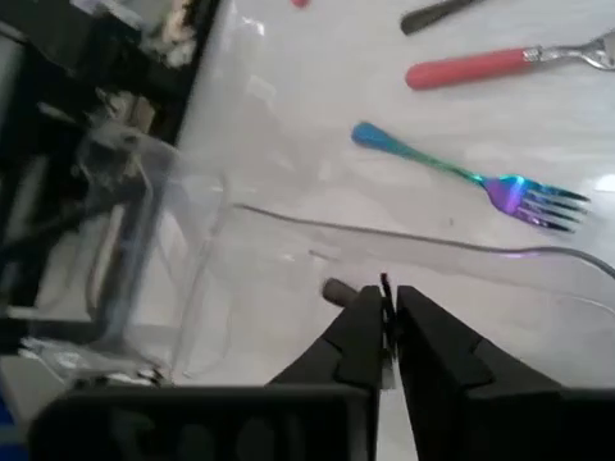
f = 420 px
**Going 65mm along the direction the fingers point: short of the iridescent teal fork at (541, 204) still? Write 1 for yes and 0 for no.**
1

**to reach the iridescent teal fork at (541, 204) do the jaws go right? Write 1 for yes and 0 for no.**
1

